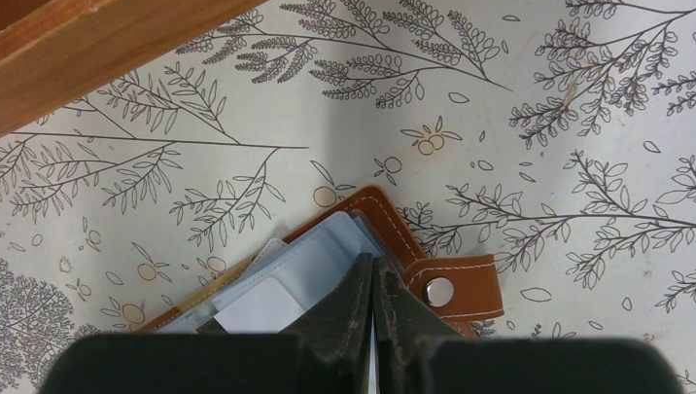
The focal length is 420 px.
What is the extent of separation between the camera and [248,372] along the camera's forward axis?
3.2 cm

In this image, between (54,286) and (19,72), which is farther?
(54,286)

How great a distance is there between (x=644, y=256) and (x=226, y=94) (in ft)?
0.500

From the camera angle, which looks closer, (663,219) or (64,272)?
(663,219)

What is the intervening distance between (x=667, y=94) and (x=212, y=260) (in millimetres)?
167

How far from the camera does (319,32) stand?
138mm

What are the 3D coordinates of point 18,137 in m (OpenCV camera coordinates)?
(-0.133, -0.024, 0.178)

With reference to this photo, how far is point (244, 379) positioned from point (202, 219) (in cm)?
14.5

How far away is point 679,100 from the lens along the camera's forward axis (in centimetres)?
11.8

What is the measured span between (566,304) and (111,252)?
182mm

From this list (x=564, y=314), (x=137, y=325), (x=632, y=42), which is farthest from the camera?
(x=137, y=325)

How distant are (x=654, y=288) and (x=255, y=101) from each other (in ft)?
0.494

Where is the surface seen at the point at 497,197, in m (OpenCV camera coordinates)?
(0.050, 0.000, 0.138)

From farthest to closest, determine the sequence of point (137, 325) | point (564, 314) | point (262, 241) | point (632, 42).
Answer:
point (137, 325) → point (262, 241) → point (564, 314) → point (632, 42)

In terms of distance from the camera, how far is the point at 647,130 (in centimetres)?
12.2

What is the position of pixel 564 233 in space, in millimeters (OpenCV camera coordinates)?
(73, 12, 136)

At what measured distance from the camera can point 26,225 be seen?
190 mm

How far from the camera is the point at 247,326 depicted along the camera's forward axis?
0.505 feet

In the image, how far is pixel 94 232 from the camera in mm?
182

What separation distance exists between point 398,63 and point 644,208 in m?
0.092

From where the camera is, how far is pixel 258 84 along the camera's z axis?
0.148m

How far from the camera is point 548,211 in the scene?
0.443ft

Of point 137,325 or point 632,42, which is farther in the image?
point 137,325
